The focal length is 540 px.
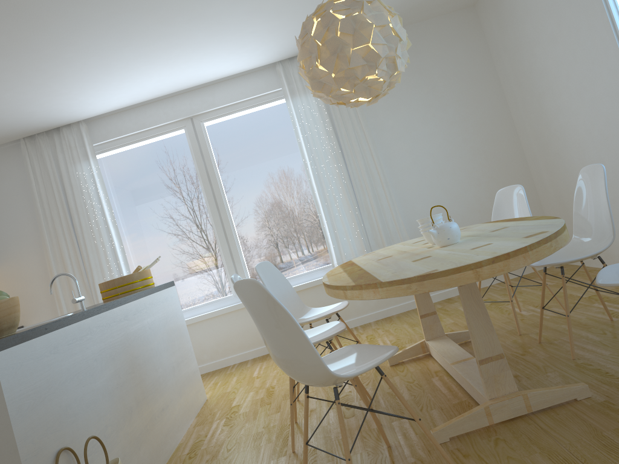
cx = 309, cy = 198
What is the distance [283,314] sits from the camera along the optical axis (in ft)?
6.06

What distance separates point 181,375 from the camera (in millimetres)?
3685

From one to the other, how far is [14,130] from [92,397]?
347cm

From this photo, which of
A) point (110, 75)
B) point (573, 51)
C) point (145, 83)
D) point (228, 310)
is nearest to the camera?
point (573, 51)

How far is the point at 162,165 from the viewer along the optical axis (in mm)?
5394

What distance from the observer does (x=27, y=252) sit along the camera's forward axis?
5.25 meters

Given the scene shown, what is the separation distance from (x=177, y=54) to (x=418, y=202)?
263 centimetres

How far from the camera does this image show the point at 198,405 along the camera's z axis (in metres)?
3.87

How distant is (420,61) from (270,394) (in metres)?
3.47

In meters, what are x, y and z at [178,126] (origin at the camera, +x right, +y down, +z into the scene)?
(-1.32, -0.72, 5.38)

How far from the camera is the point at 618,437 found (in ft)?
6.09

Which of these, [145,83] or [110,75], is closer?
[110,75]

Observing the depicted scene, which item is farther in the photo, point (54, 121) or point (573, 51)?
point (54, 121)

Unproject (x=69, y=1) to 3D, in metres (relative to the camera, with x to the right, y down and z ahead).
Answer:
(-1.41, -1.16, 3.14)

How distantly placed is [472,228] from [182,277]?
310 centimetres

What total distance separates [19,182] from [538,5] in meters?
5.00

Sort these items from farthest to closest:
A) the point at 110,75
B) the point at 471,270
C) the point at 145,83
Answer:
1. the point at 145,83
2. the point at 110,75
3. the point at 471,270

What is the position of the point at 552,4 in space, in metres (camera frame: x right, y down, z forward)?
(1.84, -1.46, 4.04)

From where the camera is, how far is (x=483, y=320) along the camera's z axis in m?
2.28

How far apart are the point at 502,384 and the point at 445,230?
76cm

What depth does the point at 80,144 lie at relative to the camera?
208 inches

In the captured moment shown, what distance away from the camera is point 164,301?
3.81 meters

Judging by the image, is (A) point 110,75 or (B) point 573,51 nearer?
(B) point 573,51
